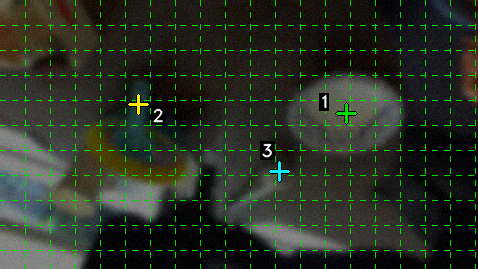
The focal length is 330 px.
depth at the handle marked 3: 58 cm
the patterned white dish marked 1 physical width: 15 cm
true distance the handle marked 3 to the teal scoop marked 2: 26 cm
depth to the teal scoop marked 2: 47 cm
